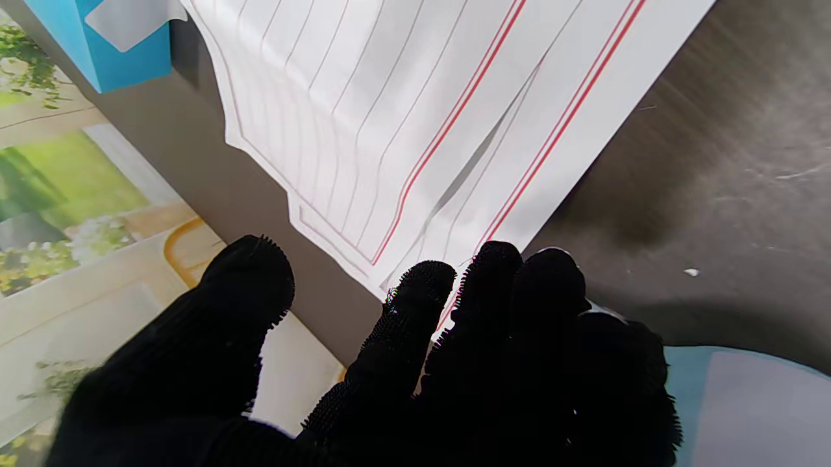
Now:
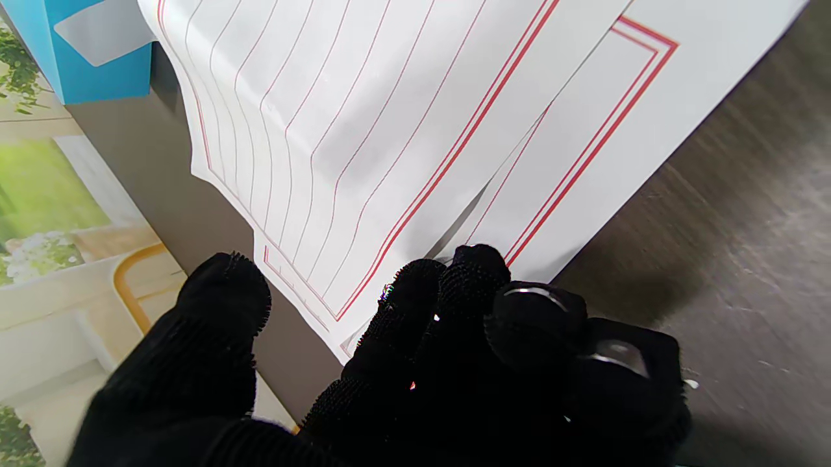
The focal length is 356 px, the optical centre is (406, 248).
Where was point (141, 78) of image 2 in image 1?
[163, 58]
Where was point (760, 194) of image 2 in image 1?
[741, 94]
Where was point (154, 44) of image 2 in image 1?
[172, 22]
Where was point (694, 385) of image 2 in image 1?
[695, 273]
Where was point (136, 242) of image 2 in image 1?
[176, 218]
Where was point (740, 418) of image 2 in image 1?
[735, 296]
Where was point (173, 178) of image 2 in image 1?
[206, 153]
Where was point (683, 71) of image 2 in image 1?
out of view
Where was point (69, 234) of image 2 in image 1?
[117, 217]
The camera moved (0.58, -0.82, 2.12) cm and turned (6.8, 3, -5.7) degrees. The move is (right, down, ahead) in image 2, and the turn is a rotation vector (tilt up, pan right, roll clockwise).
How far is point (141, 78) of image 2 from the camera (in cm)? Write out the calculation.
Match in image 1: (163, 58)
Lens distortion: small
With the camera's turn undone = (163, 58) rotated by (-6.8, -3, 5.7) degrees = (168, 81)
Shift in x = 168 - 141 = 27 px
Pixels from centre = 168 - 406 = -238 px
Depth = (focal length · move right - pixels from centre · move ahead) / shift = (356 · 0.58 - (-238) · 2.12) / 27 = (206.48 - (-504.56)) / 27 = 711.04 / 27 = 26.3 cm
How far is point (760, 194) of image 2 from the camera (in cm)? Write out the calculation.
Match in image 1: (741, 94)
Lens distortion: small
With the camera's turn undone = (741, 94) rotated by (-6.8, -3, 5.7) degrees = (707, 177)
Shift in x = 707 - 760 = -53 px
Pixels from centre = 707 - 406 = 301 px
Depth = (focal length · move right - pixels from centre · move ahead) / shift = (356 · 0.58 - 301 · 2.12) / (-53) = (206.48 - 638.12) / (-53) = -431.64 / (-53) = 8.1 cm
